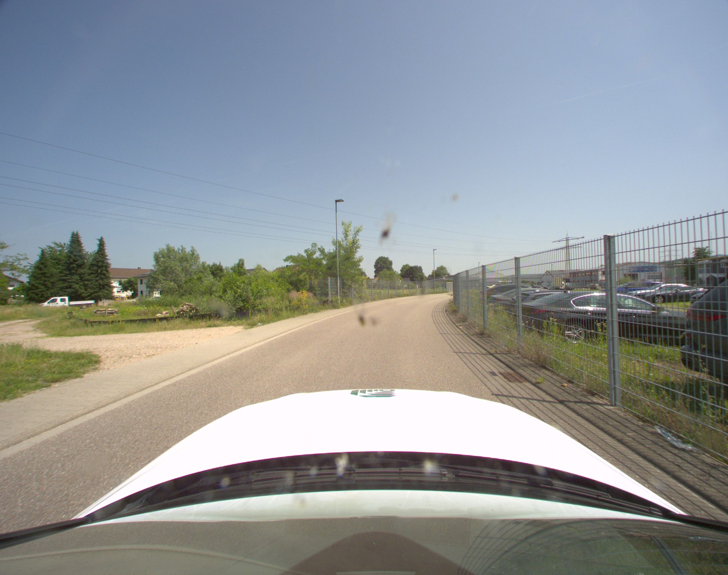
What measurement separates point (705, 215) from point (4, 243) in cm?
7586

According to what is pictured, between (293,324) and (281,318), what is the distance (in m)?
2.02

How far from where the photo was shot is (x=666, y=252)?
8.63 ft

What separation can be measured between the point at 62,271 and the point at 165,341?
62.4 meters

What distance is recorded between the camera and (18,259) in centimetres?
4775

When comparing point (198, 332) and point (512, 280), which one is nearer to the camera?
point (512, 280)

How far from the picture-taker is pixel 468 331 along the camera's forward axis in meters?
8.87

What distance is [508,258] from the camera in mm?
6272

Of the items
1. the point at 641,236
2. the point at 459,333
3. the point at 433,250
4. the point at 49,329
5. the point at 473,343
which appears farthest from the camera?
the point at 433,250

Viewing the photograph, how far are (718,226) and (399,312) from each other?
529 inches

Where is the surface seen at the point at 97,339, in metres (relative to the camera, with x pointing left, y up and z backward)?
(9.11, -1.78, -9.12)

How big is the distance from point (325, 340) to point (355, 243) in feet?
55.5

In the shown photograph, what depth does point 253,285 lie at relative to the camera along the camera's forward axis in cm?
1318

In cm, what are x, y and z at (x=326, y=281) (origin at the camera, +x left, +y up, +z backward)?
(302, 33, -1931)

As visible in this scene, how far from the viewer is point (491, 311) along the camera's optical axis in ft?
25.3

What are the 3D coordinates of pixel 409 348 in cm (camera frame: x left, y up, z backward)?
(-99, -152, -669)

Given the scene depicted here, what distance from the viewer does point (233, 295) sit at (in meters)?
12.2

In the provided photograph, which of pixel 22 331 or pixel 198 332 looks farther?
pixel 22 331

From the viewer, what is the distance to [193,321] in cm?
1105

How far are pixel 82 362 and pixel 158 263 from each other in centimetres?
4062

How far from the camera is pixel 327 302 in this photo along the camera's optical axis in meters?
17.7

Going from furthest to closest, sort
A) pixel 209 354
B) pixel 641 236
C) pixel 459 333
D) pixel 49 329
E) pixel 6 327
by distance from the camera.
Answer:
1. pixel 6 327
2. pixel 49 329
3. pixel 459 333
4. pixel 209 354
5. pixel 641 236
